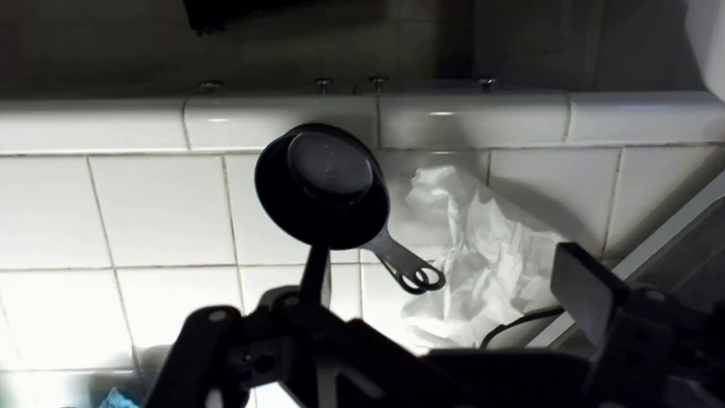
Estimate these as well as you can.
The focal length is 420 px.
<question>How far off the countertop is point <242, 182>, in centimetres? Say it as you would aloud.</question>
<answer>zero centimetres</answer>
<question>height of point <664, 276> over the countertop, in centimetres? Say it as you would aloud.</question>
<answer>five centimetres</answer>
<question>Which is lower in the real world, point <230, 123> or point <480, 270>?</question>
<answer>point <230, 123></answer>
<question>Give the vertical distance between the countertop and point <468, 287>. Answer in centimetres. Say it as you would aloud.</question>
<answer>two centimetres</answer>
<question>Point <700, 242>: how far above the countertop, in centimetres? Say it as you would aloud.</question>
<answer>five centimetres</answer>
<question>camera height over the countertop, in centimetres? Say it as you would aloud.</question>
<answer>thirty-four centimetres</answer>
